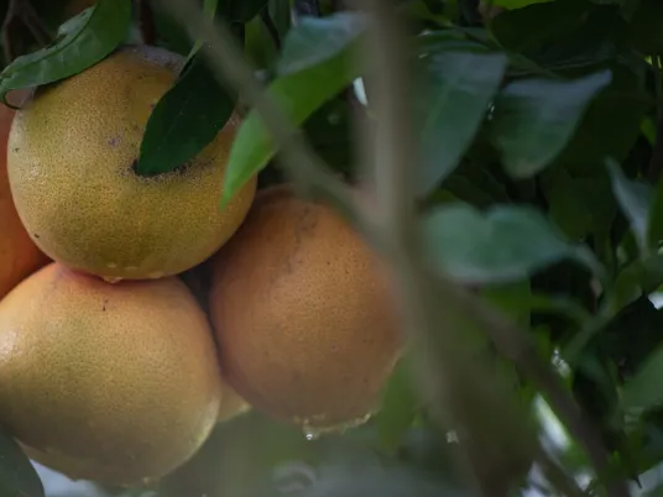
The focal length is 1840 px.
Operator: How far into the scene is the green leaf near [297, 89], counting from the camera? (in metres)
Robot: 0.680 metres
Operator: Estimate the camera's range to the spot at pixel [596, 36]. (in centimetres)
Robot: 80.9 centimetres
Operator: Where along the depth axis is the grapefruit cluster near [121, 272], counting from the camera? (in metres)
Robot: 0.836 metres
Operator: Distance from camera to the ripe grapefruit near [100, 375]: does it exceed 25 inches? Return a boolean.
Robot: true
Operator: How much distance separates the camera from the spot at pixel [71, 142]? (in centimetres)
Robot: 81.1 centimetres
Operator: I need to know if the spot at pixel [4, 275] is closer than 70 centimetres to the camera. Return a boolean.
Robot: false
